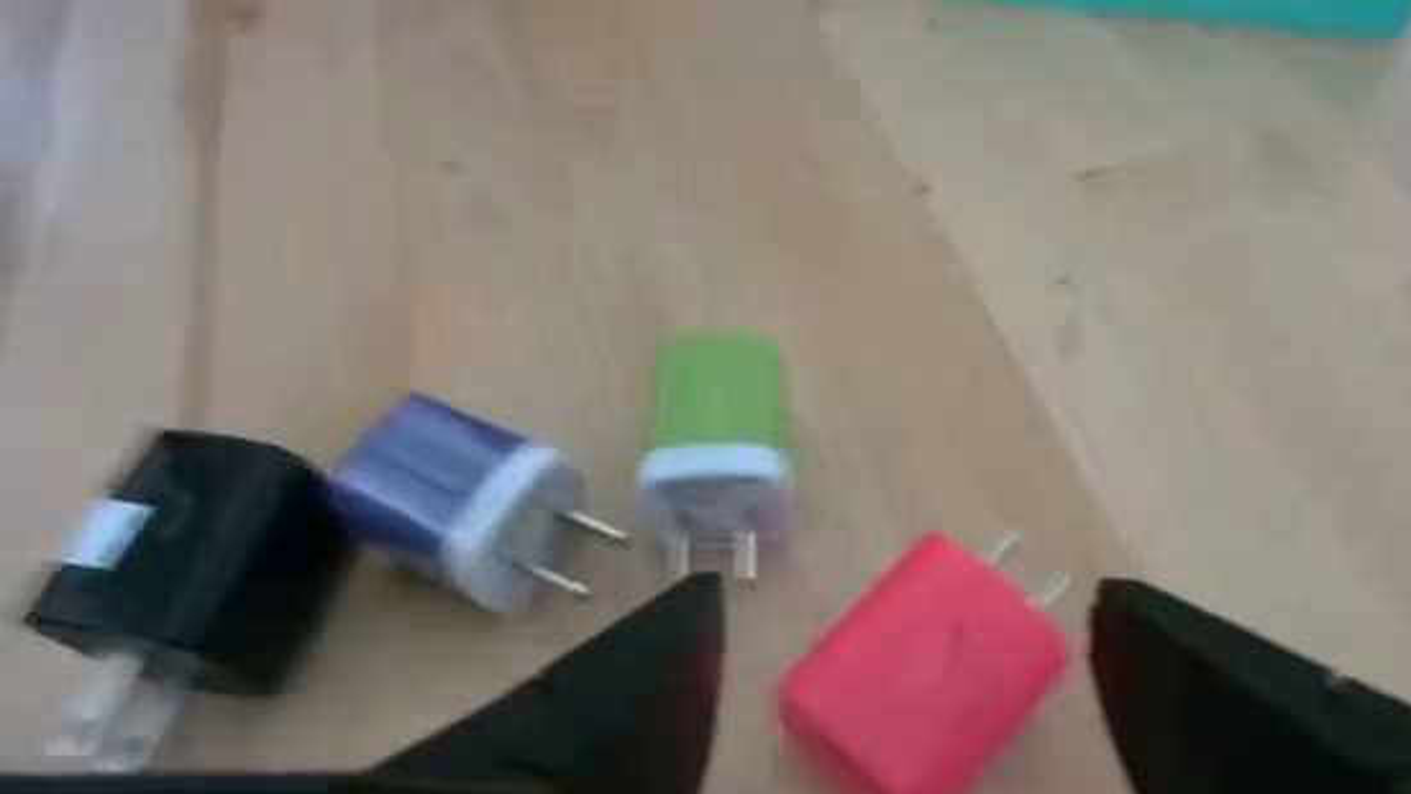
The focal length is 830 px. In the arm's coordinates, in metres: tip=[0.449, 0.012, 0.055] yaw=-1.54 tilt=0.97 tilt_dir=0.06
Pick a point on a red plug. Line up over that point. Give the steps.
Red plug: at (923, 682)
Spot straight below the gripper: (897, 665)
Offset right in the image ≈ 0.004 m
Offset up in the image ≈ -0.003 m
Image right, in the arm's axes = (cos(yaw), sin(yaw)) = (cos(-1.54), sin(-1.54)) = (0.031, -1.000)
Image up, in the arm's axes = (-sin(yaw), cos(yaw)) = (1.000, 0.031)
Move = offset right * image right + offset up * image up = 0.004 * (0.031, -1.000) + (-0.003) * (1.000, 0.031) = (-0.003, -0.004) m
New position = tip + move = (0.449, 0.012) + (-0.003, -0.004) = (0.446, 0.008) m
Length of the move = sqrt((-0.003)^2 + (-0.004)^2) = 0.005 m
Lined up already (within 0.02 m)? 0.005 < 0.02, so yes
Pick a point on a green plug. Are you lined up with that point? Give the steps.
Green plug: at (713, 434)
Spot straight below the gripper: (897, 665)
Offset right in the image ≈ -0.032 m
Offset up in the image ≈ 0.044 m
Image right, in the arm's axes = (cos(yaw), sin(yaw)) = (cos(-1.54), sin(-1.54)) = (0.031, -1.000)
Image up, in the arm's axes = (-sin(yaw), cos(yaw)) = (1.000, 0.031)
Move = offset right * image right + offset up * image up = -0.032 * (0.031, -1.000) + 0.044 * (1.000, 0.031) = (0.043, 0.033) m
New position = tip + move = (0.449, 0.012) + (0.043, 0.033) = (0.492, 0.045) m
Length of the move = sqrt(0.043^2 + 0.033^2) = 0.054 m
Lined up (within 0.02 m)? 0.054 >= 0.02, so no
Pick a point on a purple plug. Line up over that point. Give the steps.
Purple plug: at (457, 498)
Spot straight below the gripper: (897, 665)
Offset right in the image ≈ -0.076 m
Offset up in the image ≈ 0.029 m
Image right, in the arm's axes = (cos(yaw), sin(yaw)) = (cos(-1.54), sin(-1.54)) = (0.031, -1.000)
Image up, in the arm's axes = (-sin(yaw), cos(yaw)) = (1.000, 0.031)
Move = offset right * image right + offset up * image up = -0.076 * (0.031, -1.000) + 0.029 * (1.000, 0.031) = (0.027, 0.077) m
New position = tip + move = (0.449, 0.012) + (0.027, 0.077) = (0.476, 0.089) m
Length of the move = sqrt(0.027^2 + 0.077^2) = 0.082 m
Lined up already (within 0.02 m)? 0.082 >= 0.02, so no
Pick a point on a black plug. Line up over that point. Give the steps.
Black plug: at (188, 567)
Spot straight below the gripper: (897, 665)
Offset right in the image ≈ -0.117 m
Offset up in the image ≈ 0.015 m
Image right, in the arm's axes = (cos(yaw), sin(yaw)) = (cos(-1.54), sin(-1.54)) = (0.031, -1.000)
Image up, in the arm's axes = (-sin(yaw), cos(yaw)) = (1.000, 0.031)
Move = offset right * image right + offset up * image up = -0.117 * (0.031, -1.000) + 0.015 * (1.000, 0.031) = (0.011, 0.117) m
New position = tip + move = (0.449, 0.012) + (0.011, 0.117) = (0.460, 0.129) m
Length of the move = sqrt(0.011^2 + 0.117^2) = 0.118 m
Lined up already (within 0.02 m)? 0.118 >= 0.02, so no
